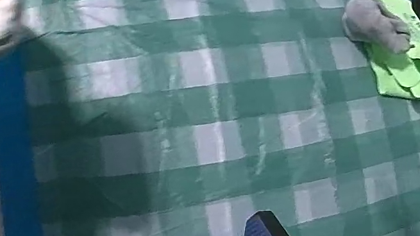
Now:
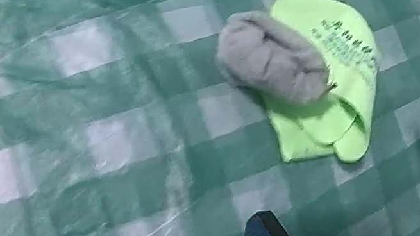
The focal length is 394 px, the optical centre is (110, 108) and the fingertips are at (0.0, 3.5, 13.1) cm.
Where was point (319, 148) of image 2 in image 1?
[401, 90]
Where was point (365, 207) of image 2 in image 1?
out of view
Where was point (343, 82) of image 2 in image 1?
[417, 50]
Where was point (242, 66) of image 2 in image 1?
[362, 20]
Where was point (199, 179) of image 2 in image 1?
[329, 93]
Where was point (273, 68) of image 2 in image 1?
[381, 24]
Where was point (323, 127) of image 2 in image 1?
[404, 76]
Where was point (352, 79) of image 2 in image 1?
out of view
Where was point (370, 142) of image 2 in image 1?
out of view
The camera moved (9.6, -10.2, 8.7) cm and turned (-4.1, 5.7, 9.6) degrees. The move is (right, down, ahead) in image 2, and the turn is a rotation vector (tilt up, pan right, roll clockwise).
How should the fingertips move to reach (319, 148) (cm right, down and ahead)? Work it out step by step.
Same point in image 1: (401, 90)
Lens distortion: too large to triangulate
Depth by eye ≈ 21.6 cm
Right of the camera ≈ 12.8 cm
Down from the camera ≈ 2.4 cm
Offset = (right, down, depth) − fingertips = (12.8, 2.4, 21.6) − (0.0, 3.5, 13.1) = (12.8, -1.1, 8.5) cm
Is that point where the fingertips would close? no
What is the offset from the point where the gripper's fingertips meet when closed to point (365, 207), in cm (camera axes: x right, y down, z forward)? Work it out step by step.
Same point in image 1: out of view, so can't triangulate
Depth by eye ≈ 21.5 cm
Right of the camera ≈ 16.9 cm
Down from the camera ≈ 6.5 cm
Offset = (right, down, depth) − fingertips = (16.9, 6.5, 21.5) − (0.0, 3.5, 13.1) = (16.9, 3.0, 8.4) cm
Is that point where the fingertips would close? no
